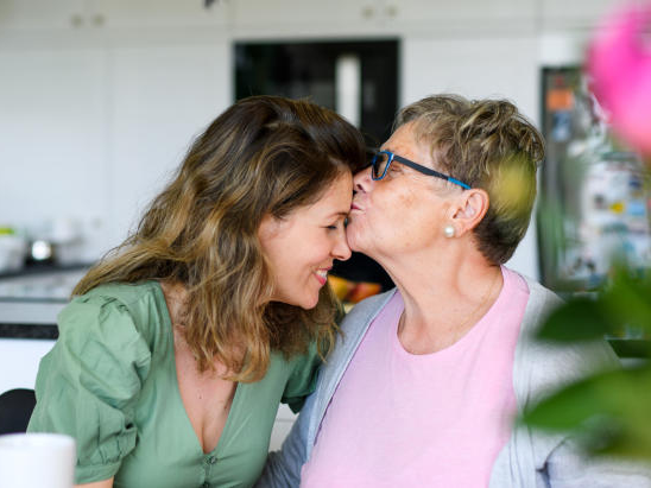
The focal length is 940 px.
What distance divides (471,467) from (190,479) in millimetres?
410

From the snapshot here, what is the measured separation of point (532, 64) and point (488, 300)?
8.84 ft

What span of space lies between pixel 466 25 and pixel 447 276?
2736 millimetres

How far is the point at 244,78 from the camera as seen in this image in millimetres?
4203

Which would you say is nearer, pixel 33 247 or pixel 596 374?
pixel 596 374

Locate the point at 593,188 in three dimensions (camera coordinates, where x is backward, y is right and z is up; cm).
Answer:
(-372, 103, 22)

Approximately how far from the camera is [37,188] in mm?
4465

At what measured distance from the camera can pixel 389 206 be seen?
1.48 metres

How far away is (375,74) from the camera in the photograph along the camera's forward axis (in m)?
4.07

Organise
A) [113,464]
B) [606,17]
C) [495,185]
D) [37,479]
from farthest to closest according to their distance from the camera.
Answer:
[495,185] > [113,464] > [37,479] > [606,17]

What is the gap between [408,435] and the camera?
1.40 meters

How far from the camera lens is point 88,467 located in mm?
1173

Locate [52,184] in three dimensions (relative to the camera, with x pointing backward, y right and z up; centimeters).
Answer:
(-444, -131, 29)

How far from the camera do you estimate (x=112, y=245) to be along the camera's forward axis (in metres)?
4.34

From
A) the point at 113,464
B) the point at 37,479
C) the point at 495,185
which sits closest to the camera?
the point at 37,479

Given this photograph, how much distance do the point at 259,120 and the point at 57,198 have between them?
10.7ft

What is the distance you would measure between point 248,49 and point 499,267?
2872mm

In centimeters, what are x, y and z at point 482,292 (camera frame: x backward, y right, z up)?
(-149, 25, -8)

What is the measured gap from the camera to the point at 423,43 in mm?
4042

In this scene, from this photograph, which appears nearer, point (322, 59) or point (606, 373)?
point (606, 373)

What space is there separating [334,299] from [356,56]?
2.55 m

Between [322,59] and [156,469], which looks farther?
[322,59]

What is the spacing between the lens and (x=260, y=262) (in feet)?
4.63
